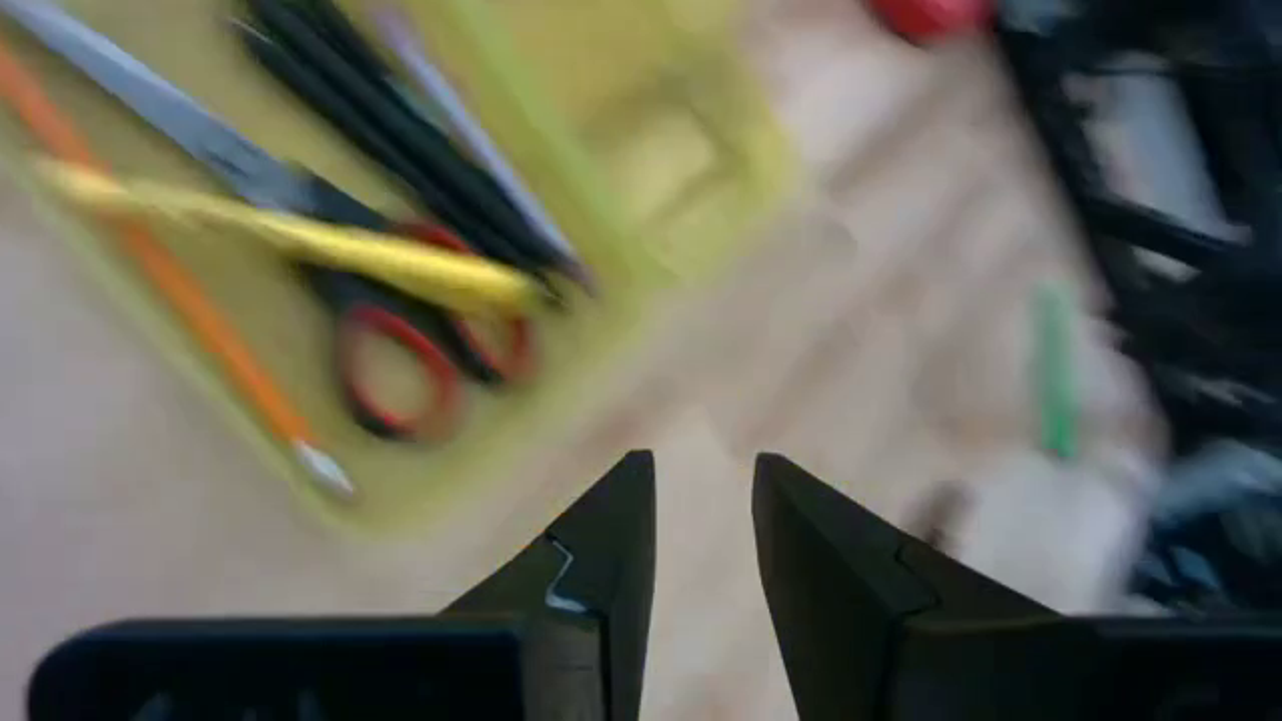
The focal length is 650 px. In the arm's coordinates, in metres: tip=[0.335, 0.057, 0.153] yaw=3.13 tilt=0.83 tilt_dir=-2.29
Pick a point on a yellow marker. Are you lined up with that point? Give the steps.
Yellow marker: pixel (301, 231)
Going straight down, the gripper lands at: (432, 505)
Gap right in the picture ≈ -0.054 m
Gap up in the picture ≈ 0.082 m
Picture right, in the arm's axes = (cos(yaw), sin(yaw)) = (cos(3.13), sin(3.13)) = (-1.000, 0.012)
Picture up, in the arm's axes = (-sin(yaw), cos(yaw)) = (-0.012, -1.000)
Move = gap right * picture right + gap up * picture up = -0.054 * (-1.000, 0.012) + 0.082 * (-0.012, -1.000) = (0.053, -0.083) m
New position = tip + move = (0.335, 0.057) + (0.053, -0.083) = (0.388, -0.026) m
Distance to move = sqrt(0.053^2 + (-0.083)^2) = 0.098 m
Lined up (within 0.02 m)? 0.098 >= 0.02, so no
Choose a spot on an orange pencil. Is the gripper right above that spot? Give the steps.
Orange pencil: pixel (191, 301)
Going straight down, the gripper lands at: (432, 505)
Gap right in the picture ≈ -0.080 m
Gap up in the picture ≈ 0.057 m
Picture right, in the arm's axes = (cos(yaw), sin(yaw)) = (cos(3.13), sin(3.13)) = (-1.000, 0.012)
Picture up, in the arm's axes = (-sin(yaw), cos(yaw)) = (-0.012, -1.000)
Move = gap right * picture right + gap up * picture up = -0.080 * (-1.000, 0.012) + 0.057 * (-0.012, -1.000) = (0.079, -0.058) m
New position = tip + move = (0.335, 0.057) + (0.079, -0.058) = (0.414, -0.001) m
Distance to move = sqrt(0.079^2 + (-0.058)^2) = 0.098 m
Lined up (within 0.02 m)? 0.098 >= 0.02, so no
